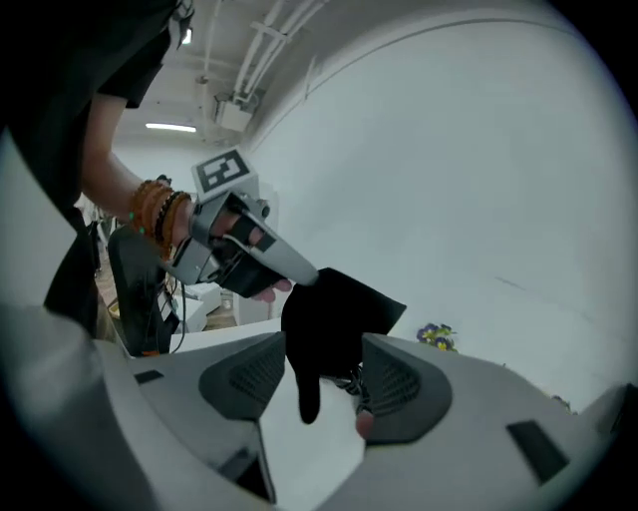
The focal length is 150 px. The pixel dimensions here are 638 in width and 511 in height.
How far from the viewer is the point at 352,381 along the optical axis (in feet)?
0.820

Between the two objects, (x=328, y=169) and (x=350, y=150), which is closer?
(x=350, y=150)

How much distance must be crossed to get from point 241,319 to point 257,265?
1323mm

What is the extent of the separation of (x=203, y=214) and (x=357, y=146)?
0.684 metres

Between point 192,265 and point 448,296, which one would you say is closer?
point 192,265

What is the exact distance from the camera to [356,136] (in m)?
0.559

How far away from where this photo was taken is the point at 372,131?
49.3 cm

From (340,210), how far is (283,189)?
0.702 m

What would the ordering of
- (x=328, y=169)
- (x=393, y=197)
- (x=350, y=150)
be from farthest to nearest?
(x=328, y=169) > (x=350, y=150) > (x=393, y=197)

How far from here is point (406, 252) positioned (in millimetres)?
427

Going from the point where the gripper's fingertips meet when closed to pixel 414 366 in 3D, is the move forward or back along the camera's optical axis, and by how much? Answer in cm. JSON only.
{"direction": "back", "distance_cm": 5.9}

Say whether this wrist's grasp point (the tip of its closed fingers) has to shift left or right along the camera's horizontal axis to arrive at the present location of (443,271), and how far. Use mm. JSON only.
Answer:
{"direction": "right", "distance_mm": 339}

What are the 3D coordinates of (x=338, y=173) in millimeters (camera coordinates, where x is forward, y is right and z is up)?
(653, 85, 401)

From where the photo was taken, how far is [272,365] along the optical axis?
0.082 m

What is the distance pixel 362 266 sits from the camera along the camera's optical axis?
0.558m

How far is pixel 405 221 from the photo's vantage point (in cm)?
42.6

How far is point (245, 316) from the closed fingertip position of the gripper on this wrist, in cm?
135.8

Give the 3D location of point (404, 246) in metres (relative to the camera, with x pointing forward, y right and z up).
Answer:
(0.431, 0.261, 0.036)

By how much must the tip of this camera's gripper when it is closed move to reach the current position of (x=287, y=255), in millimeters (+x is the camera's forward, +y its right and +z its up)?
(38, -25, 55)

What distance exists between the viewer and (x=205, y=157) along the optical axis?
304.3cm

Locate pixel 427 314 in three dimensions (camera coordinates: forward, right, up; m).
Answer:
(0.367, 0.310, -0.167)

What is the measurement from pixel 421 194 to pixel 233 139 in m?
4.910

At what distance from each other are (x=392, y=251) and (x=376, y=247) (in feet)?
0.208

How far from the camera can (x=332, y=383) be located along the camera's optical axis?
27.8cm

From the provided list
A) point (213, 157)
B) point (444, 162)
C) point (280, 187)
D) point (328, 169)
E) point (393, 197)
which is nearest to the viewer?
point (213, 157)

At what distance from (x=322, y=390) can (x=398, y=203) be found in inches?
21.93

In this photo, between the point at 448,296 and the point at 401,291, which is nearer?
the point at 448,296
